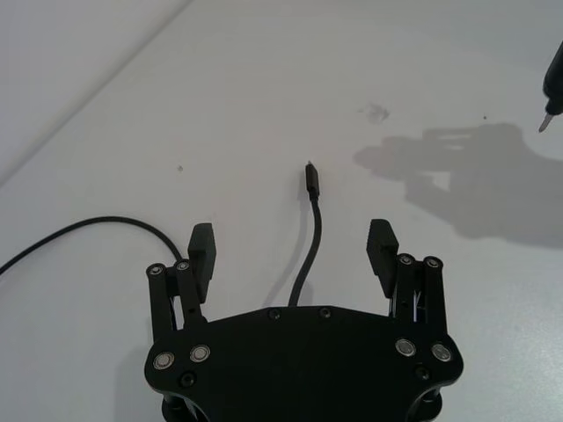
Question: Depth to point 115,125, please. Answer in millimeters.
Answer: roughly 402 mm

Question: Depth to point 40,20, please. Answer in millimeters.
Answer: roughly 333 mm

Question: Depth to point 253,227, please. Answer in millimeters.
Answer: roughly 314 mm

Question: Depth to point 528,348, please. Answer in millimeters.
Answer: roughly 246 mm

